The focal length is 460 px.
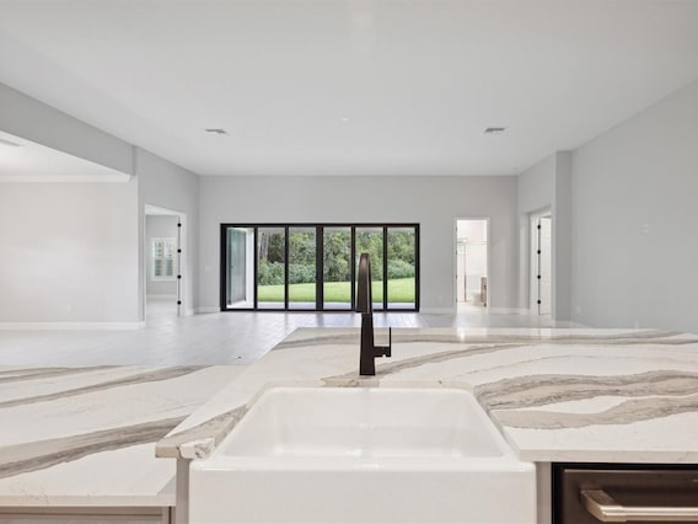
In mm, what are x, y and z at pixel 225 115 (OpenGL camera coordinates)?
(-1604, 1907, -5939)

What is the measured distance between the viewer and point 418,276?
10160mm

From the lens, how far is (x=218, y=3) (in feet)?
11.0

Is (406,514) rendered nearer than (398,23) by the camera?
Yes

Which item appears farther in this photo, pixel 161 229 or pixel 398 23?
pixel 161 229

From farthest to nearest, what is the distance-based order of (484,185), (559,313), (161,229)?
(161,229) > (484,185) > (559,313)

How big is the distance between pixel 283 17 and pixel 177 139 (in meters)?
4.24

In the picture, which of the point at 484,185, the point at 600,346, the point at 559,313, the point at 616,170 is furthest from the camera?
the point at 484,185

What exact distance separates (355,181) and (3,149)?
20.7 ft

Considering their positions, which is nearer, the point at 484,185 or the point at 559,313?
the point at 559,313

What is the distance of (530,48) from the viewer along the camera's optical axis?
13.1 ft

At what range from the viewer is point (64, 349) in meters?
5.98

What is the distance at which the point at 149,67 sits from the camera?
4442 mm

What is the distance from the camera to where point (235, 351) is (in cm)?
586

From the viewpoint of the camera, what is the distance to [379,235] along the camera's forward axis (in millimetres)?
10229

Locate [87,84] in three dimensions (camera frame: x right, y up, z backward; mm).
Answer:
(-2799, 1903, -4914)

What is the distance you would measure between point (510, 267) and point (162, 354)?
24.4 feet

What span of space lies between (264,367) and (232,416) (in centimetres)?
42

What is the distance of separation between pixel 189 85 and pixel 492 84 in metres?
3.23

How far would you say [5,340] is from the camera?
6.73m

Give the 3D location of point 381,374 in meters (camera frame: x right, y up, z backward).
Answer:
(0.09, -0.30, -1.22)

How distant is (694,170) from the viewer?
4.76m

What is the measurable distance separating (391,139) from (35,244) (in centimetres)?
624
